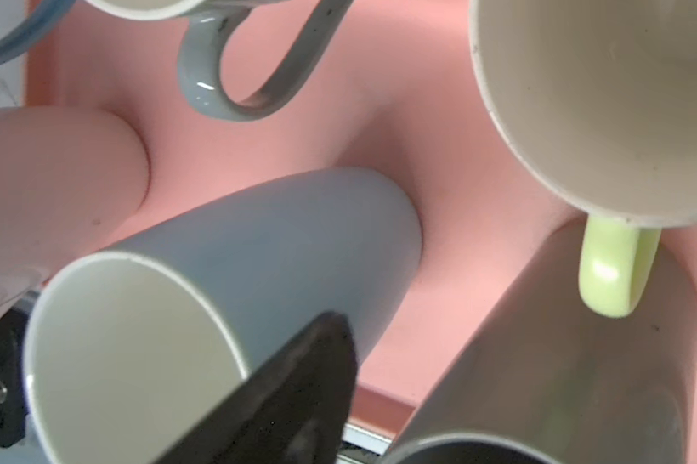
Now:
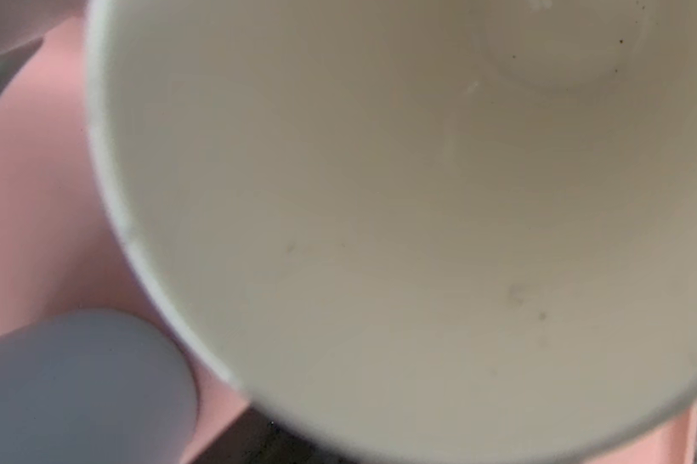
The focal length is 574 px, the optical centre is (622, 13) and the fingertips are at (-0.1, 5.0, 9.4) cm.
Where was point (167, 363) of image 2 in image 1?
[409, 213]
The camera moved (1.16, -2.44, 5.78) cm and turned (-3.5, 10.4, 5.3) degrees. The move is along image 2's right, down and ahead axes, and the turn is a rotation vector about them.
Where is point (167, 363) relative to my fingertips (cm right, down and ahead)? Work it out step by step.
In image 1: (409, 213)
Lens distortion: small
With the camera's turn undone = (409, 213) rotated by (3.5, -10.4, -5.3) degrees = (307, 215)
Parallax in y = 215 − 363 = -148 px
Pixels from centre = 215 − 13 = 202 px
Depth = (focal length × move down − pixels from centre × move ahead) ÷ parallax = (574 × (-2.44) − 202 × 5.78) ÷ (-148) = (-1400.56 − 1167.56) ÷ (-148) = -2568.12 ÷ (-148) = 17.4 cm
Right of the camera ≈ -13.8 cm
Down from the camera ≈ 9.9 cm
From the fingertips = (right, down, depth) − fingertips = (-13.8, 9.9, 17.4) − (-0.1, 5.0, 9.4) = (-13.7, 4.9, 8.0) cm
If I closed now, would that point be between the fingertips? no
